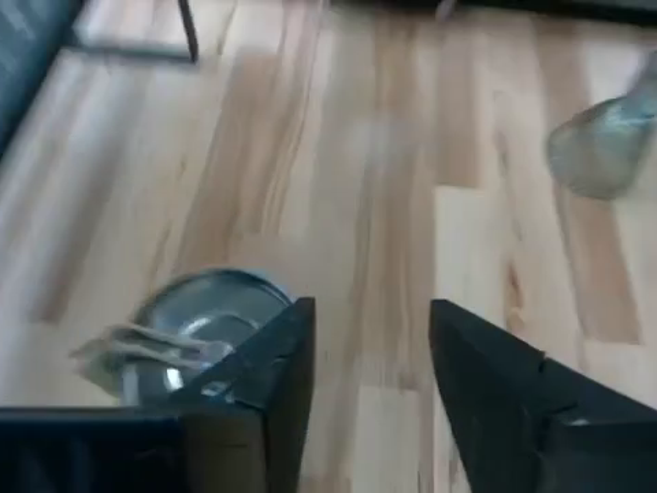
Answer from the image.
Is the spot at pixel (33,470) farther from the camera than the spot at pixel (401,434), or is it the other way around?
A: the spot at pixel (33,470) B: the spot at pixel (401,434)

B

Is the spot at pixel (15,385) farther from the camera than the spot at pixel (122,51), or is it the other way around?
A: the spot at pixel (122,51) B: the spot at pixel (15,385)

A

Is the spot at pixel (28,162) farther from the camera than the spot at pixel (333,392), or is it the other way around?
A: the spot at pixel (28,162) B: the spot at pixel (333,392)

A

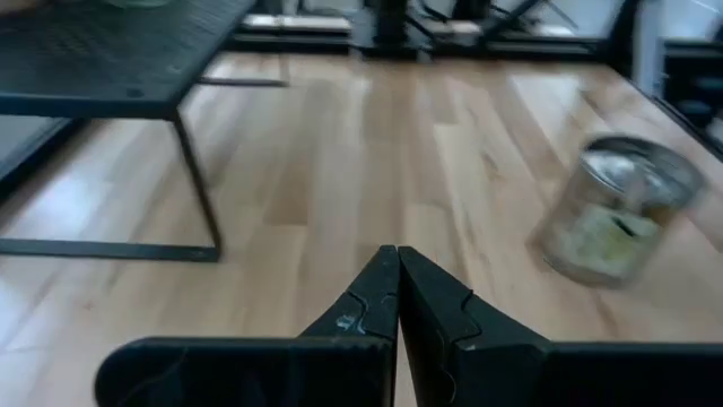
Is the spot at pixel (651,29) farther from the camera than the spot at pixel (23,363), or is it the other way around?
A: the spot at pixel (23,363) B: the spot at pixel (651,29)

B

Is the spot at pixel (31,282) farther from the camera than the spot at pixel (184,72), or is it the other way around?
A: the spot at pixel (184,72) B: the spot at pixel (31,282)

B

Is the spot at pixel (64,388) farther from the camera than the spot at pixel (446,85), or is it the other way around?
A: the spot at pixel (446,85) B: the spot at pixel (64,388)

A

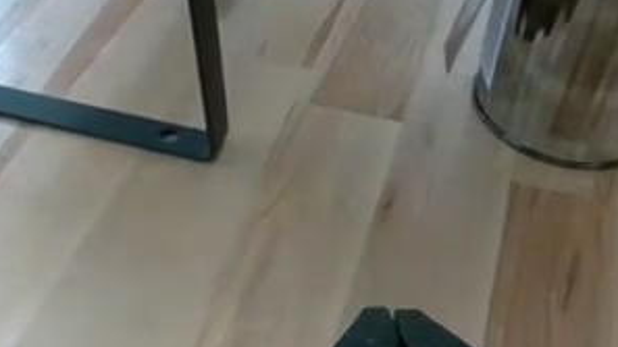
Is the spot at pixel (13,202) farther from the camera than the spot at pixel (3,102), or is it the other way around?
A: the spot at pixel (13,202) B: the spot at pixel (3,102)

B

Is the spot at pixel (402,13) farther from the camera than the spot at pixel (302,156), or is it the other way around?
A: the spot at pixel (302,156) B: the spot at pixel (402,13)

B

